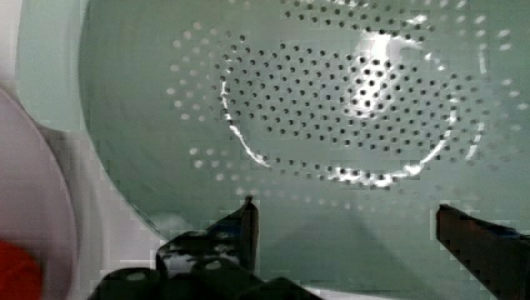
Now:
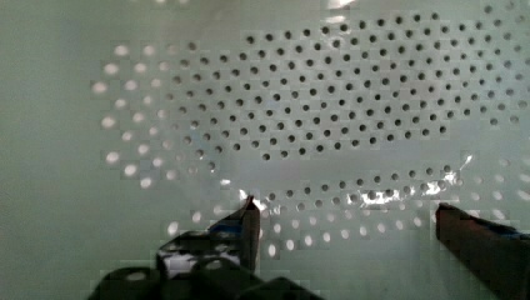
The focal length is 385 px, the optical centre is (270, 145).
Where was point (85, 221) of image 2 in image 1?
out of view
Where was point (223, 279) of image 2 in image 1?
on the gripper
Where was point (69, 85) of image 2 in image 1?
out of view
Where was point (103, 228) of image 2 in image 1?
out of view
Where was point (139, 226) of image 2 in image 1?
out of view
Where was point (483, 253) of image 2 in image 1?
on the gripper
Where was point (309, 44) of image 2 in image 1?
out of view
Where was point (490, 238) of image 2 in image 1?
on the gripper
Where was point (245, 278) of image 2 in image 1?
on the gripper
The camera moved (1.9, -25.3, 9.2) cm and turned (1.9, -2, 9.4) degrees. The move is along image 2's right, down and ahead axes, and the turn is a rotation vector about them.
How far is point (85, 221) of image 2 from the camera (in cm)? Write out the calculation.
Match in image 1: out of view, so can't triangulate
Depth by eye ≈ 16.9 cm
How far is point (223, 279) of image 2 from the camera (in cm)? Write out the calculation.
Match in image 1: it moves with the camera, so can't triangulate
Depth by eye ≈ 9.7 cm
